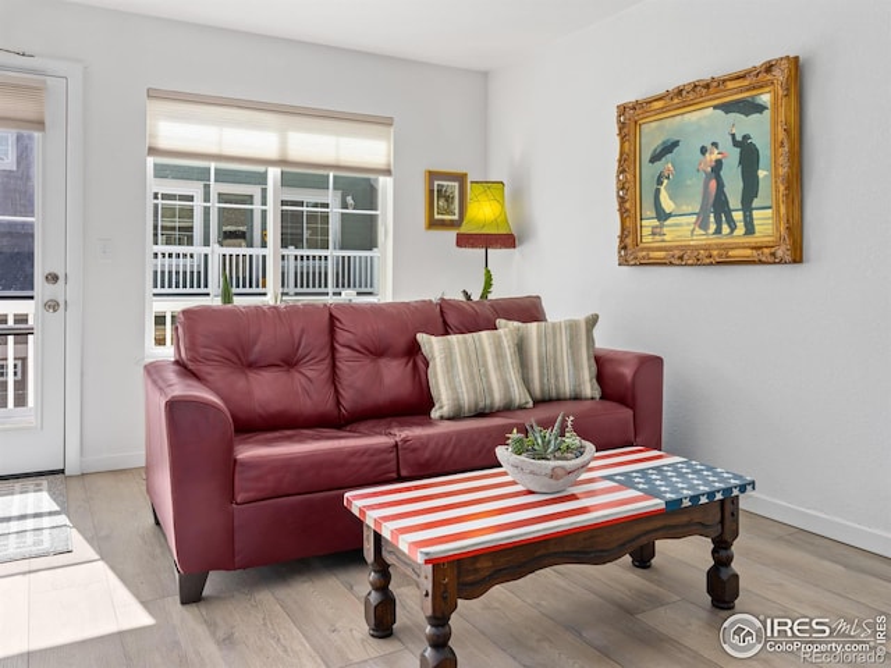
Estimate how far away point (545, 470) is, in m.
2.076
